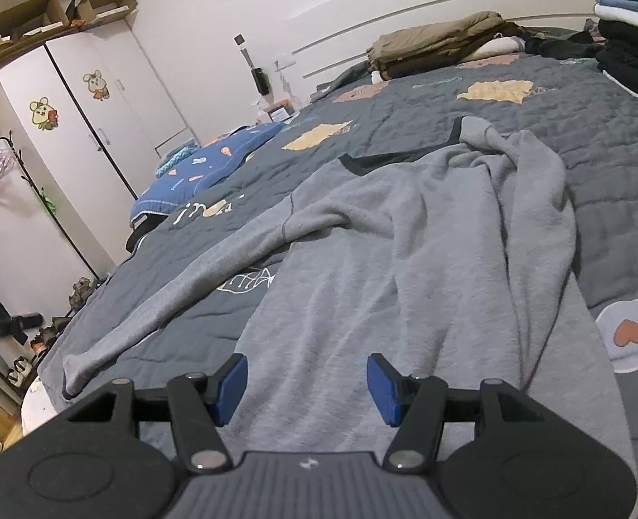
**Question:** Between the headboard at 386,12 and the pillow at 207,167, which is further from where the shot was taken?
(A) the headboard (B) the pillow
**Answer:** A

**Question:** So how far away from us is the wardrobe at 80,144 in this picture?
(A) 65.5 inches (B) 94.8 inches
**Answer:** A

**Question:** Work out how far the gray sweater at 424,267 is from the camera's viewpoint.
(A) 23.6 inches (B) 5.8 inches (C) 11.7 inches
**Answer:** C

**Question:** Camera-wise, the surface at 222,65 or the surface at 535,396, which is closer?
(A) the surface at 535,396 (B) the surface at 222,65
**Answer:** A

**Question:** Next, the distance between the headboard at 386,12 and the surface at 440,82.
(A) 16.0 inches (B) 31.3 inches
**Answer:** B

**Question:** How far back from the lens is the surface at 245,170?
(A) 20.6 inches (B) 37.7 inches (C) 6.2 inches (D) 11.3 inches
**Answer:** B

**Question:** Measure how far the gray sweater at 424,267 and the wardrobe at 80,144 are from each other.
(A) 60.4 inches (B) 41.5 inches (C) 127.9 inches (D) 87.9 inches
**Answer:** D

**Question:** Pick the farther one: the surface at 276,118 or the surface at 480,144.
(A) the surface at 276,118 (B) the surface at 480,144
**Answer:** A

